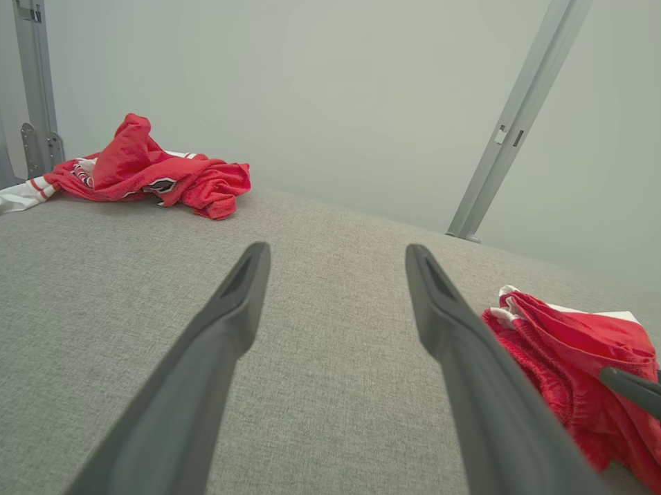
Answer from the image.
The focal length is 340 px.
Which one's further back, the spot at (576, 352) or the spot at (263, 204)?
the spot at (263, 204)

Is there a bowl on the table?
No, there isn't

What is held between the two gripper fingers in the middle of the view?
Nothing

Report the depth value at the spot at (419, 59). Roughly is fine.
25 inches

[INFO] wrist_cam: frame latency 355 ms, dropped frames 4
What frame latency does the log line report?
355 ms

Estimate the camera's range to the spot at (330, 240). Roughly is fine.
15 inches

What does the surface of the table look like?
Grey with a fine speckled texture

